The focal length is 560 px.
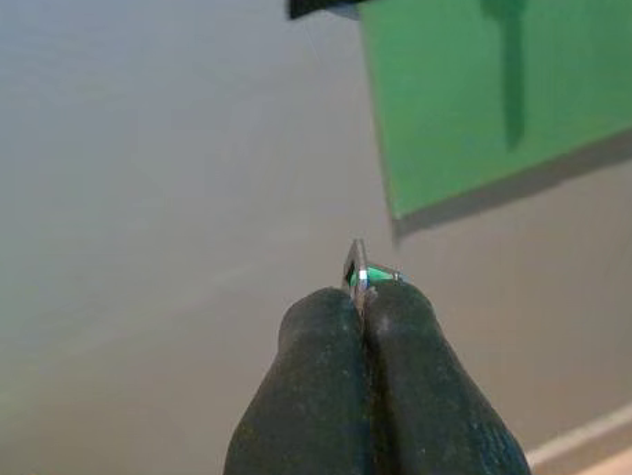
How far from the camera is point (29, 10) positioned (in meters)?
0.31

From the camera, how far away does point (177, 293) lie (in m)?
0.44

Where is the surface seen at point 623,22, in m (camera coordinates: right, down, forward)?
(0.228, -0.159, 0.427)

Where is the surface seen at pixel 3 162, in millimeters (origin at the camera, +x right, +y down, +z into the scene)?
(-193, -46, 345)

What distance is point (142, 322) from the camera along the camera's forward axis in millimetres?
448

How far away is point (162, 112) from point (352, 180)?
0.15 metres

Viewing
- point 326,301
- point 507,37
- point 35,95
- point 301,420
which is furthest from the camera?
point 507,37

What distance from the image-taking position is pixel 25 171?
353 mm

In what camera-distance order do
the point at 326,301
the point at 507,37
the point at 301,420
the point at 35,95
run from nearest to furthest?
the point at 301,420, the point at 326,301, the point at 35,95, the point at 507,37

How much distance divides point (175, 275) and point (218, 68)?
163 millimetres

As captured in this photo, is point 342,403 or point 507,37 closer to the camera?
point 342,403

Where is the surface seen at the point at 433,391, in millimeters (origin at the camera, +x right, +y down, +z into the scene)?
(13, 17, 62)

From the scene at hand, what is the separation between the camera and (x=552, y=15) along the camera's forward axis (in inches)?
15.90

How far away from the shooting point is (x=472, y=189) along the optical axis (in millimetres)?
473

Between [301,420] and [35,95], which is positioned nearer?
[301,420]

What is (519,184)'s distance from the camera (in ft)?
1.61

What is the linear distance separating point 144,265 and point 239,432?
0.37 meters

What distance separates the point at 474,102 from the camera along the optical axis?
1.383ft

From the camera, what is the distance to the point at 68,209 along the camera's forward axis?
14.80 inches

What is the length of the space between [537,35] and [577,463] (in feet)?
2.19

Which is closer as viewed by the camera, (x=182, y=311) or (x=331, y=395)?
(x=331, y=395)

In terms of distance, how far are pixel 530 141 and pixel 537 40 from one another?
0.269ft

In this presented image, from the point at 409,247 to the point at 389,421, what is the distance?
43.1 cm
